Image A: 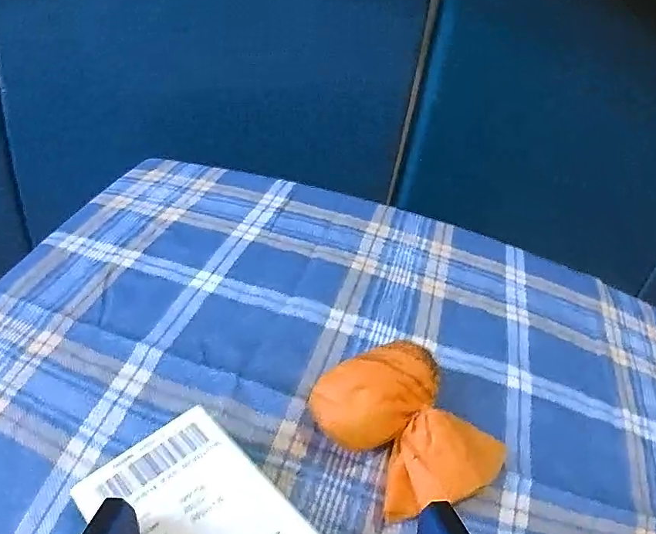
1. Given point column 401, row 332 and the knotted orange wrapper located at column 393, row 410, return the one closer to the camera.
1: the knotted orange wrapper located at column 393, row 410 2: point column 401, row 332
1
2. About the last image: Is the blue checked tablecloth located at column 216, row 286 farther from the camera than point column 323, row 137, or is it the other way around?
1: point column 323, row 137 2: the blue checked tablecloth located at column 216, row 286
1
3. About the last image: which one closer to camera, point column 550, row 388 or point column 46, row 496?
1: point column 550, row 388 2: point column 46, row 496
2
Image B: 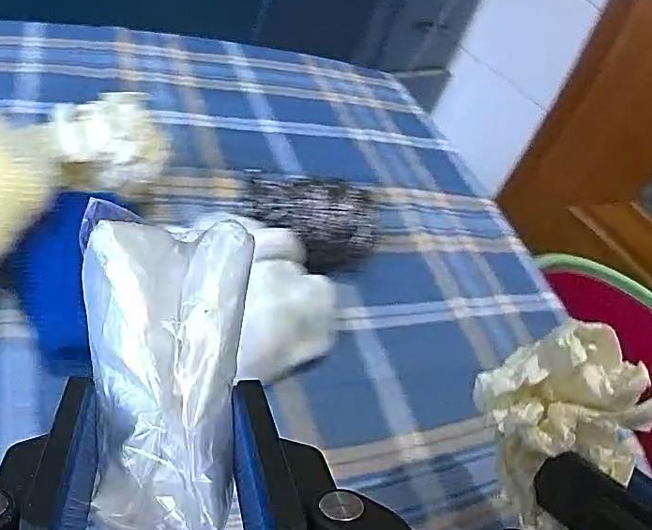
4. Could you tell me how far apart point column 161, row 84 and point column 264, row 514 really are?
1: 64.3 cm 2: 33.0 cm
2
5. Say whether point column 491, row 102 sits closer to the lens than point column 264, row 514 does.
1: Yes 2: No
2
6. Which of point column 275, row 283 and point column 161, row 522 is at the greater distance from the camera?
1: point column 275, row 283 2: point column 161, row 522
1
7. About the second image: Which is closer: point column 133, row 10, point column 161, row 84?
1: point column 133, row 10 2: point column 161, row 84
2
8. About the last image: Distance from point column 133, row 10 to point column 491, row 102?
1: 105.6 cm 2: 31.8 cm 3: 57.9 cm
1
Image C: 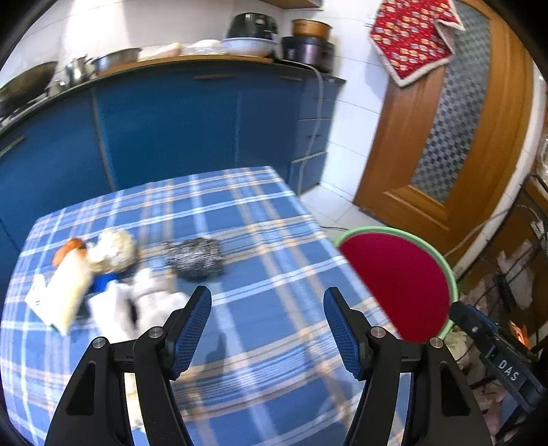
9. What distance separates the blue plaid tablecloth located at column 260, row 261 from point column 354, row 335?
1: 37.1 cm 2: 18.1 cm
2
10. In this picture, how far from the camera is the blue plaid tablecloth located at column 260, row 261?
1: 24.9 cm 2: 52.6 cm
1
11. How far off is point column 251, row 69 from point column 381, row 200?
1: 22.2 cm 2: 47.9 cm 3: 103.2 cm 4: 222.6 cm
3
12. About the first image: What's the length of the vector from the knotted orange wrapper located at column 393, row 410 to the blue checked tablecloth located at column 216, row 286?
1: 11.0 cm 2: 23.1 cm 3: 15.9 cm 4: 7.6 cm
1
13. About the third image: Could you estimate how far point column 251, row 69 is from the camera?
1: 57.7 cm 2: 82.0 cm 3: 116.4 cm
1
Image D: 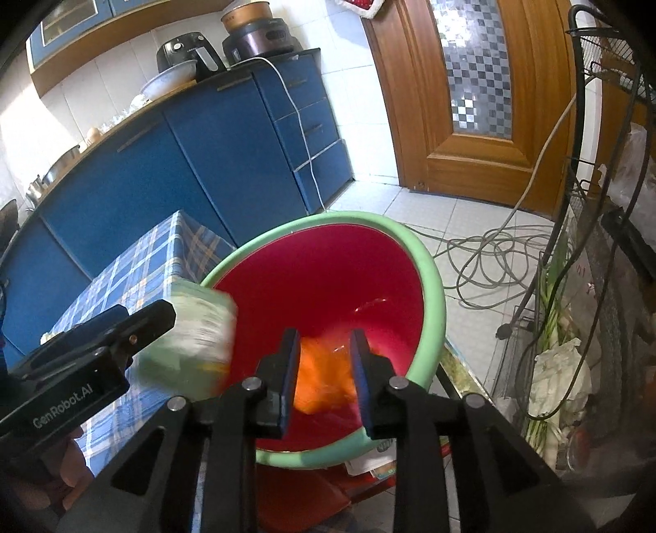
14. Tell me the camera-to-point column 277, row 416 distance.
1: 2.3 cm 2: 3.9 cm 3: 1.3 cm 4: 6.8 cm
4
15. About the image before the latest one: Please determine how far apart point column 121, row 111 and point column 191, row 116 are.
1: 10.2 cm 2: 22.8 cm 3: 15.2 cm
2
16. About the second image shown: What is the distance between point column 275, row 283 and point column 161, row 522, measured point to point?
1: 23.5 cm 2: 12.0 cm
2
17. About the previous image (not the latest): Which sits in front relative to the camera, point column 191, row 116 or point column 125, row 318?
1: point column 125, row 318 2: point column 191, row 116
1
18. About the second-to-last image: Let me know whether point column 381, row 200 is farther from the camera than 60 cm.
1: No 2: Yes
2
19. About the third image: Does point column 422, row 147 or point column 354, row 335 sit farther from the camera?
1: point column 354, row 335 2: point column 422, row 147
2
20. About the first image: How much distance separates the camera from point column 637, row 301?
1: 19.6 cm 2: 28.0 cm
2
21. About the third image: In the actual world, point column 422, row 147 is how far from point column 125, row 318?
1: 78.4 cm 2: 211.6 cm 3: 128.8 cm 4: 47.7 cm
3
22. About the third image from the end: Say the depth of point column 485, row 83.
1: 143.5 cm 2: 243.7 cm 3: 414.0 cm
1
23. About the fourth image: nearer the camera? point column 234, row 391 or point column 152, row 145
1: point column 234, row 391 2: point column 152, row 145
1
